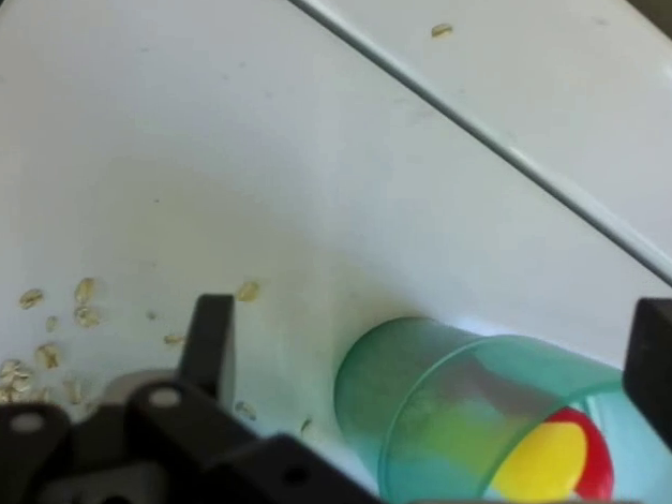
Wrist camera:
The spot at pixel column 142, row 215 is at a depth of 11.9 inches.
The spot at pixel column 71, row 292 has a depth from the camera of 11.7 inches.
In this image, the depth of the spot at pixel column 522, row 260 is roughly 13.9 inches.
The spot at pixel column 31, row 156 appears at a camera distance of 11.3 inches.
In this image, the depth of the spot at pixel column 454, row 234 is roughly 13.5 inches.
The spot at pixel column 154, row 296 lies at roughly 12.1 inches from the camera.
The 3D distance between the spot at pixel column 142, row 215 and the spot at pixel column 597, row 31 comes to 8.3 inches.
Judging by eye, the spot at pixel column 597, row 31 is 13.7 inches from the camera.
